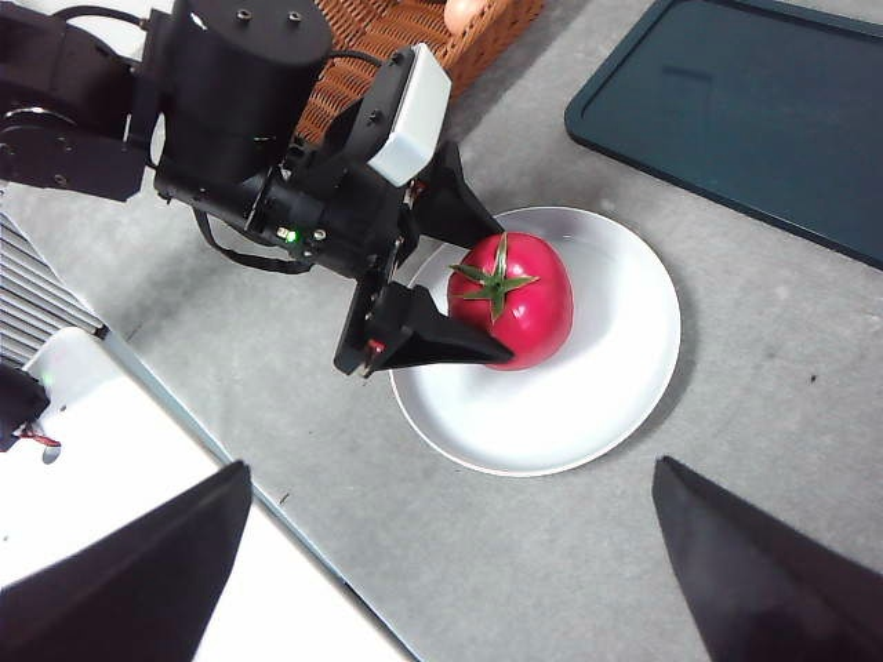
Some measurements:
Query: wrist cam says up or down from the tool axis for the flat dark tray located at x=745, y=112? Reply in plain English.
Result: To line up on the flat dark tray, the camera view shows the gripper should go up.
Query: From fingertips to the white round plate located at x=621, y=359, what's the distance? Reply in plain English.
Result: Right now, the white round plate is 274 mm from the gripper tips.
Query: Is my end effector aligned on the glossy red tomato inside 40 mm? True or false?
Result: False
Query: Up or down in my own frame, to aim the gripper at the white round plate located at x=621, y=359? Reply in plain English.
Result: For pointing at the white round plate located at x=621, y=359, the required vertical shift in the gripper's own frame is down.
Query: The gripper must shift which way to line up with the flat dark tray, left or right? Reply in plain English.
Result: Measured against the claw, the flat dark tray lies right.
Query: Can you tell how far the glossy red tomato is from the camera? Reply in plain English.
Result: The glossy red tomato appears at a camera distance of 340 mm.
